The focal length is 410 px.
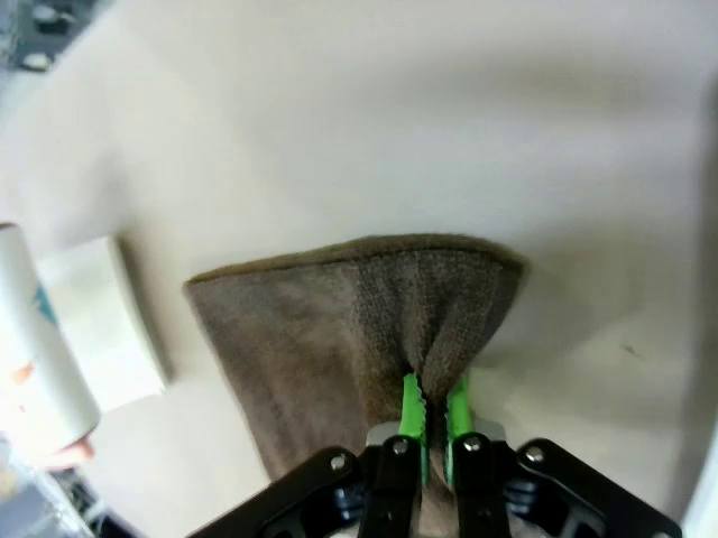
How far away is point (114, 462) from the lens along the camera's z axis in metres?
0.381

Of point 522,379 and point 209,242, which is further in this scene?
point 209,242

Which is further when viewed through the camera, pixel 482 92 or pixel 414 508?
pixel 482 92

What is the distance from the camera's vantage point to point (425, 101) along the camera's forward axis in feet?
0.411

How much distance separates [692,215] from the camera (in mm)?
96

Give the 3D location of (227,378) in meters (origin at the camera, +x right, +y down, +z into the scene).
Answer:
(-0.067, 0.051, 0.206)

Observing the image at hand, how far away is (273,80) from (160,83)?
0.234 feet

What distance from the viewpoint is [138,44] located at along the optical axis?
0.171 metres

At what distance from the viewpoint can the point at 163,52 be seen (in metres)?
0.165

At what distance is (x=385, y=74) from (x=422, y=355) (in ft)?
0.317

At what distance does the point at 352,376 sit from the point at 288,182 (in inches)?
3.18

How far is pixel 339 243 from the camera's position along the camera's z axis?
156 mm

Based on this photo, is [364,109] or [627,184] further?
[364,109]

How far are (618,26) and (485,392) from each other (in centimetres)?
13.8

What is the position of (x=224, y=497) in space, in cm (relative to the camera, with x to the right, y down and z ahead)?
(-9.8, 16.6, 27.4)

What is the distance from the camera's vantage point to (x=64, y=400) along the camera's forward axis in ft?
0.475

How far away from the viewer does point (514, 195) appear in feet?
0.402
